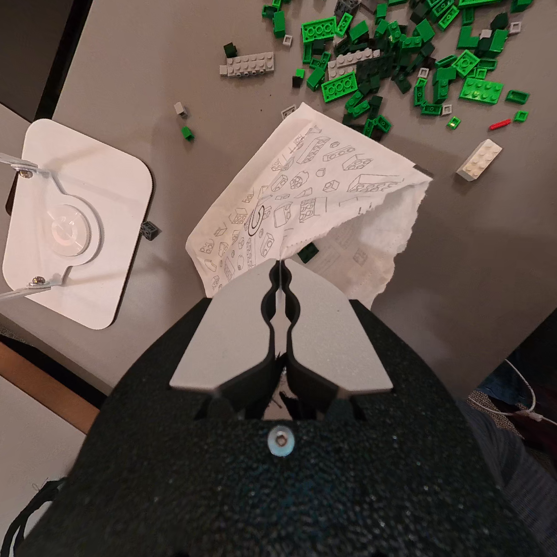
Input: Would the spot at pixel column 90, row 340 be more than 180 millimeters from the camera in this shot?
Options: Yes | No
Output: Yes
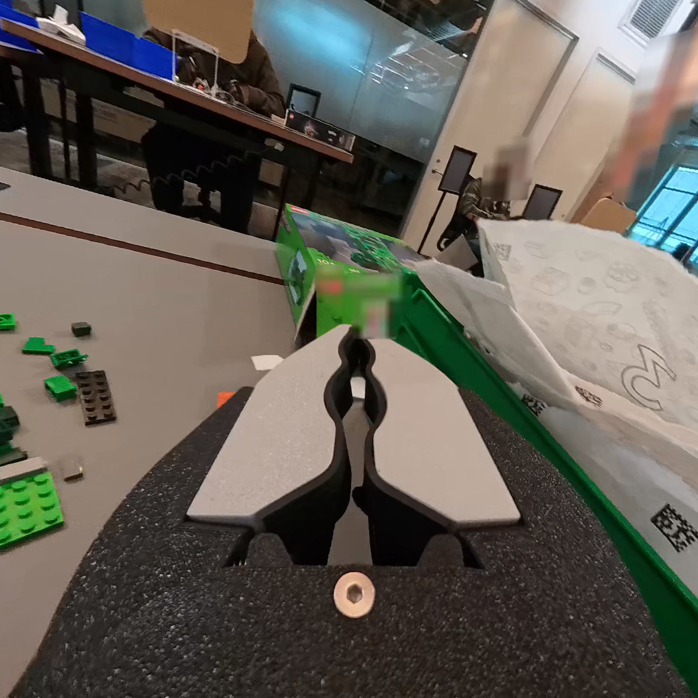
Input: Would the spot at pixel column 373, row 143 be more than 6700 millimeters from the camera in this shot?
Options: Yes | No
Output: No
